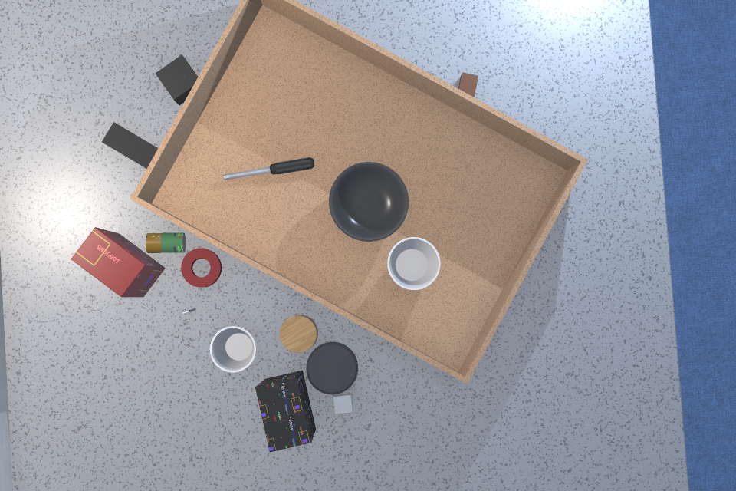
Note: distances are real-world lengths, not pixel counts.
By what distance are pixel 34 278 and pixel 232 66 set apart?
1.592 feet

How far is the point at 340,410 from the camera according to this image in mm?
1779

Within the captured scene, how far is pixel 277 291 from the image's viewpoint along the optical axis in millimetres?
1818

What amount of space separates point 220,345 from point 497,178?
53.7cm

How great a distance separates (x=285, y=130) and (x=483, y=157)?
1.098ft

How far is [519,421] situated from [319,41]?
71.8 centimetres

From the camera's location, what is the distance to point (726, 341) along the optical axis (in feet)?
8.700

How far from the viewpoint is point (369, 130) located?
6.002 ft

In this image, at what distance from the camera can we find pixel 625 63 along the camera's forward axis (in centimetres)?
184.1

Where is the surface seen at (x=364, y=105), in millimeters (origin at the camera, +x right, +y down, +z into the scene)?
(-6, -235, 1831)

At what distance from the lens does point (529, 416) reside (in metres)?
1.811

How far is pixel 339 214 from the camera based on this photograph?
1.799 metres

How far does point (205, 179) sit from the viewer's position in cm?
182.3

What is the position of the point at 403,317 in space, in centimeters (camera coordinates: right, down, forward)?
(5.9, 11.9, 181.4)
